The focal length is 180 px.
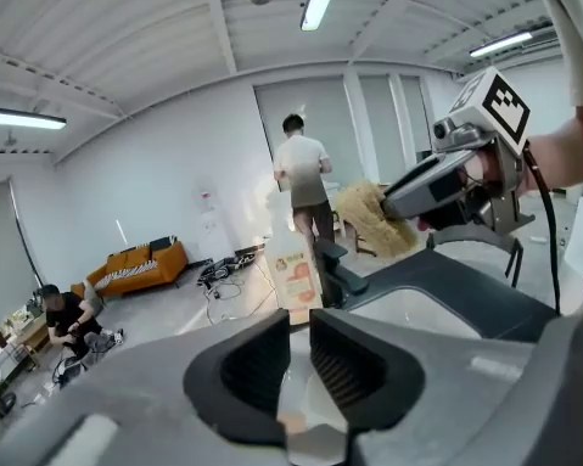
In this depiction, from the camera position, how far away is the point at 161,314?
1.813m

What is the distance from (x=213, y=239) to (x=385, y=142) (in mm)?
3156

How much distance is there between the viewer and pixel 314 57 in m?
1.961

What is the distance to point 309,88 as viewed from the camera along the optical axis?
2322 millimetres

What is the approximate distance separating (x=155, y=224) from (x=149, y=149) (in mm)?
1177

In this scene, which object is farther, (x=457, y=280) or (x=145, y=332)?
(x=145, y=332)

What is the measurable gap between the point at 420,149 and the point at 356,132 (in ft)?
4.340

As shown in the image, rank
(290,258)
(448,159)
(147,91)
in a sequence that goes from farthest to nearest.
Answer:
1. (147,91)
2. (290,258)
3. (448,159)

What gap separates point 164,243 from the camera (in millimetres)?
2614

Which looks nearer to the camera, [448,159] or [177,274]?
[448,159]

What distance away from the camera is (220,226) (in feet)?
8.346

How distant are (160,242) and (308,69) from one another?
355.6 cm

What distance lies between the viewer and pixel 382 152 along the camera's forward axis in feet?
8.937

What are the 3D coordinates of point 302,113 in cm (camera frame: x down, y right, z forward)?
(-180.6, 16.5, 244.7)

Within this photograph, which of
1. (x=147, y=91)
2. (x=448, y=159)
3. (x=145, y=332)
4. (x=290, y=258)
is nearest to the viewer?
(x=448, y=159)

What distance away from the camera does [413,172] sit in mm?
192

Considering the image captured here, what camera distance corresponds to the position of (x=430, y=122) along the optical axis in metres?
2.557

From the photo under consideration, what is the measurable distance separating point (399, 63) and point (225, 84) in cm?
298.3

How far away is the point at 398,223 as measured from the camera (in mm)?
159

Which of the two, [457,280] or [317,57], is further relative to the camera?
[317,57]

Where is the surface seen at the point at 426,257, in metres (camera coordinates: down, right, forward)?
(0.090, 0.456, 0.540)

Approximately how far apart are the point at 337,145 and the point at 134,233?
3.660m

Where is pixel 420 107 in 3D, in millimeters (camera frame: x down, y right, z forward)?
(-2258, 2376, 2496)
